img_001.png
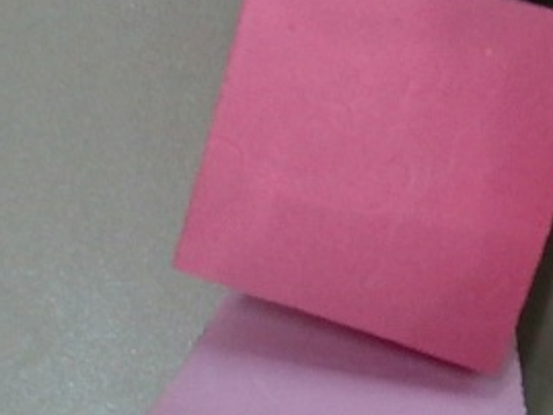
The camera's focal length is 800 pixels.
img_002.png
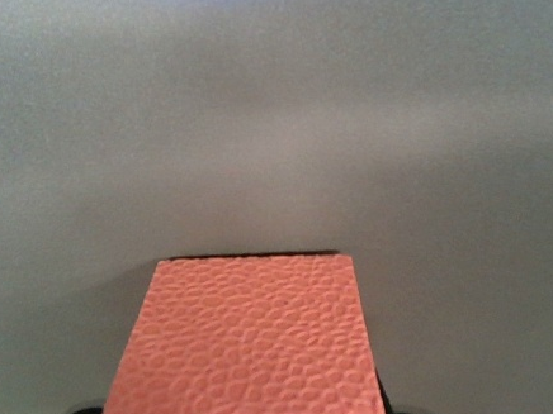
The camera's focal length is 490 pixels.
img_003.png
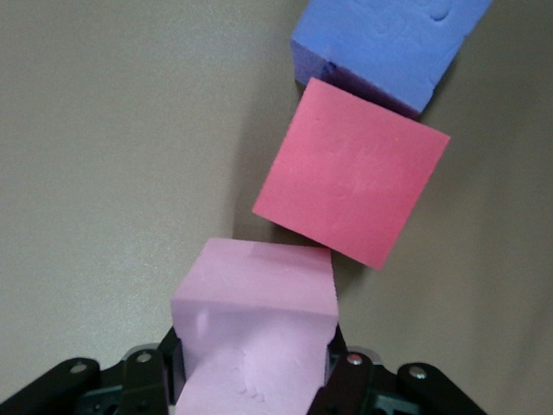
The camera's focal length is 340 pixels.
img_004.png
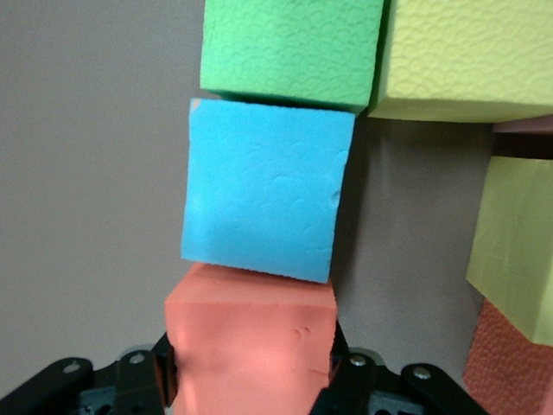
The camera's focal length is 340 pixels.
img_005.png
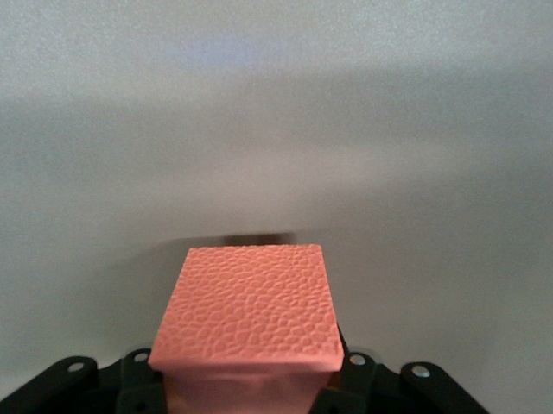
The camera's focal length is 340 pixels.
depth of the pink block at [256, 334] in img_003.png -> roughly 13.2 centimetres
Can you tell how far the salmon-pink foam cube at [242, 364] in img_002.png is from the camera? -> roughly 11.3 centimetres
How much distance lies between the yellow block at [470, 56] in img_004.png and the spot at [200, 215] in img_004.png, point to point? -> roughly 10.1 centimetres
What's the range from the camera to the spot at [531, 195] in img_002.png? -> roughly 14.8 centimetres
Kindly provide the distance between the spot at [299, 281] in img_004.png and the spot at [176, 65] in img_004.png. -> roughly 12.8 centimetres
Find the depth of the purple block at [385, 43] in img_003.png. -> roughly 12.6 centimetres
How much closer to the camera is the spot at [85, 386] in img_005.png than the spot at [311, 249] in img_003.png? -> 7.4 centimetres
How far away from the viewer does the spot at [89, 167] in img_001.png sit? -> roughly 19.8 centimetres
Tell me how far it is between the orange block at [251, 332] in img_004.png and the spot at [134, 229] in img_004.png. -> roughly 11.3 centimetres
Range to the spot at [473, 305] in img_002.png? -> roughly 16.5 centimetres
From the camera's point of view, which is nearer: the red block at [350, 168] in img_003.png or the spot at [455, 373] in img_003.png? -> the red block at [350, 168] in img_003.png
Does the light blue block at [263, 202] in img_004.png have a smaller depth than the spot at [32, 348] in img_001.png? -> yep
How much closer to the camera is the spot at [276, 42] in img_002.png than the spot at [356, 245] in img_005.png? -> 5.1 centimetres
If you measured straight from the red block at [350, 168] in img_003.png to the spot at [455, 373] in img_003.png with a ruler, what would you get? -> roughly 17.5 centimetres
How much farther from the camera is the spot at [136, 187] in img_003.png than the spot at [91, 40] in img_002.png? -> 6.7 centimetres
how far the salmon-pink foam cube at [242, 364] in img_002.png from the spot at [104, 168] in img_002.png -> roughly 6.7 centimetres
